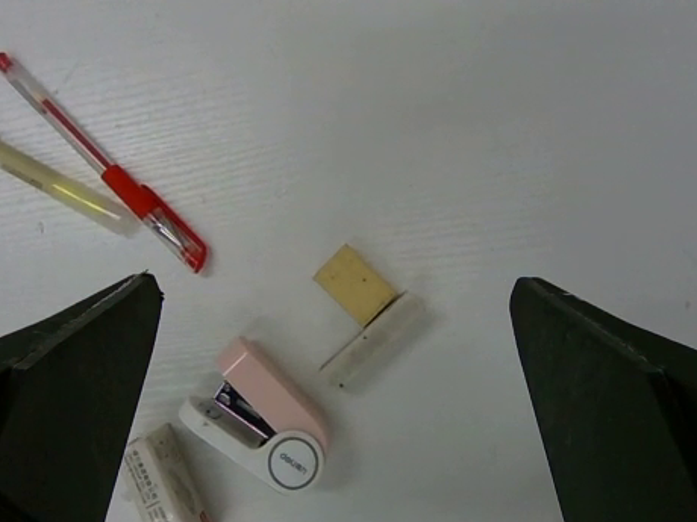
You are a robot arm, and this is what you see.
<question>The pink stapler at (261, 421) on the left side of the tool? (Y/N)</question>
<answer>Y</answer>
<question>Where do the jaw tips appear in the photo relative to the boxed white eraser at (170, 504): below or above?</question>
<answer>In the photo, the jaw tips are above the boxed white eraser at (170, 504).</answer>
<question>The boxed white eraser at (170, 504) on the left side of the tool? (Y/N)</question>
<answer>Y</answer>
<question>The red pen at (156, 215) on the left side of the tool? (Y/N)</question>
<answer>Y</answer>
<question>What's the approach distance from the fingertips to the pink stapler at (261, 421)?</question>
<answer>That'd be 1.3cm.</answer>
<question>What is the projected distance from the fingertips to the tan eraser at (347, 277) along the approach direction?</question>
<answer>Close to 6.8cm.</answer>
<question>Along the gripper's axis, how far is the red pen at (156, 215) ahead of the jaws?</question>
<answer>9.5cm or so.</answer>
